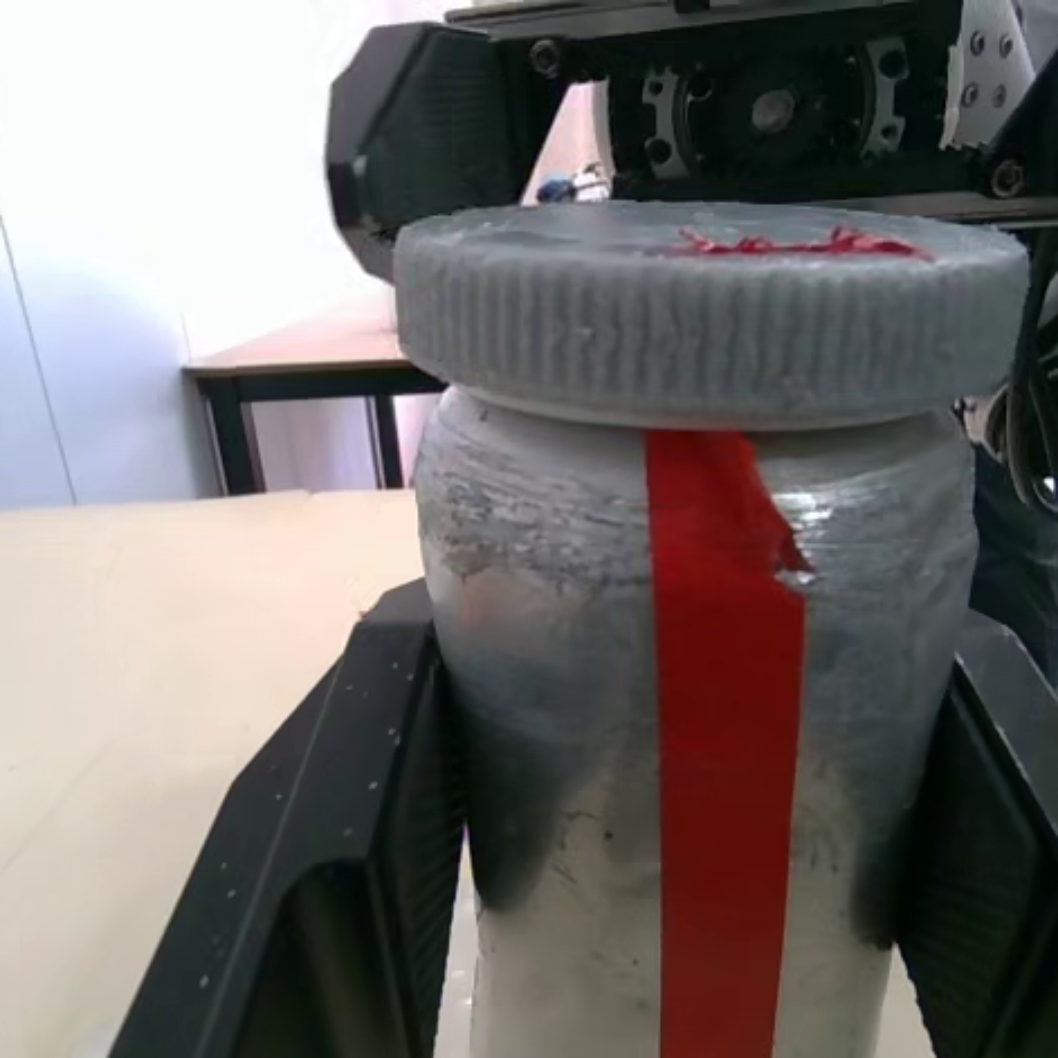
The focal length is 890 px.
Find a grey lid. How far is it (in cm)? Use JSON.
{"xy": [578, 313], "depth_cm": 5.6}
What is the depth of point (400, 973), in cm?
6.5
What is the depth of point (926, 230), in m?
0.069
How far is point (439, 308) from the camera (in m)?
0.062
